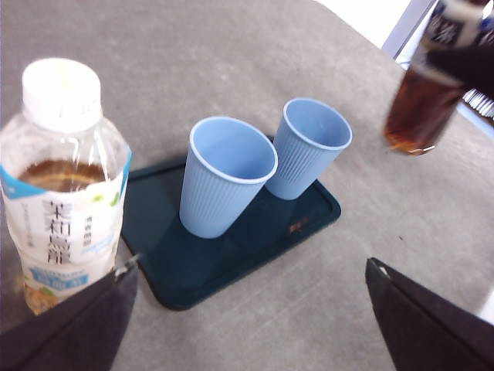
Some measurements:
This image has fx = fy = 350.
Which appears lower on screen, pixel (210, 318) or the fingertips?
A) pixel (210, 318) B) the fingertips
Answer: A
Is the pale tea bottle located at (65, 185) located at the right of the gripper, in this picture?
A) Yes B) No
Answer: B
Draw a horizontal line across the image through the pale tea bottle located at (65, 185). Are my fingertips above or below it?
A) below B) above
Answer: A
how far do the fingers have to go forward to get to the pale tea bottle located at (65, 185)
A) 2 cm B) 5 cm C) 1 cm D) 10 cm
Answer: B
